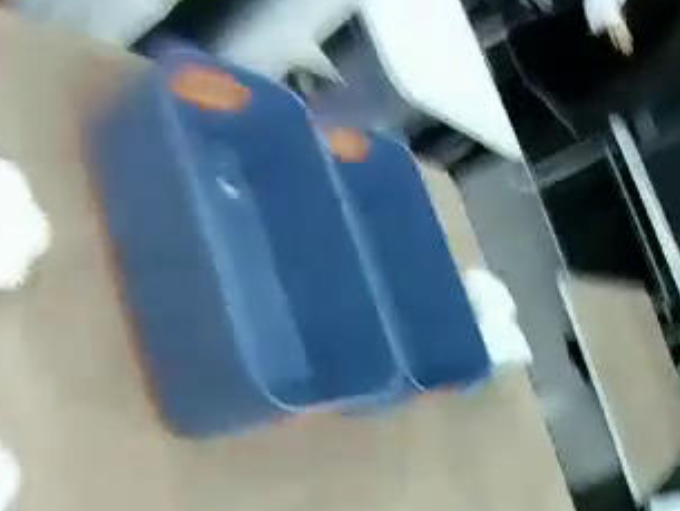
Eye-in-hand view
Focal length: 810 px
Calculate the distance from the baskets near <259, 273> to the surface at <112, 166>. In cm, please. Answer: About 17.7 centimetres.
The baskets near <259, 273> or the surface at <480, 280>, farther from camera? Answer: The surface at <480, 280>.
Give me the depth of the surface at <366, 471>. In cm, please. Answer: About 72.2 centimetres.
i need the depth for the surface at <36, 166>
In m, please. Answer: About 0.543 metres.
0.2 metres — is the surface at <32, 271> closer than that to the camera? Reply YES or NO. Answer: NO.
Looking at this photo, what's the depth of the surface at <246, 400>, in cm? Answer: About 50.1 centimetres.
